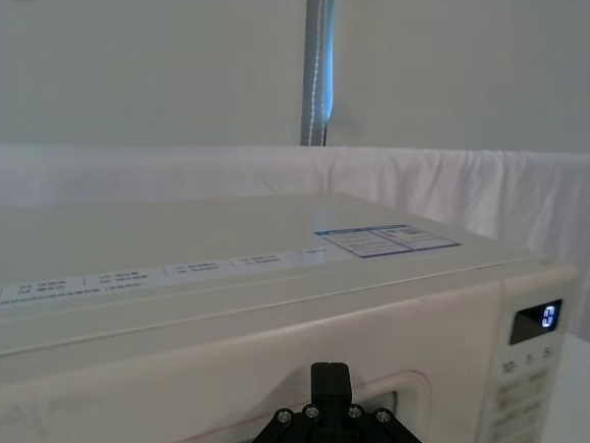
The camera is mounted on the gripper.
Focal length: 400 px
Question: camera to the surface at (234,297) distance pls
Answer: The camera's distance to the surface at (234,297) comes out to 19.3 centimeters.

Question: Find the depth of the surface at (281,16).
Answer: The surface at (281,16) sits 73.2 centimeters from the camera.

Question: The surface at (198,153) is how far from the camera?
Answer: The camera's distance to the surface at (198,153) comes out to 49.8 centimeters.

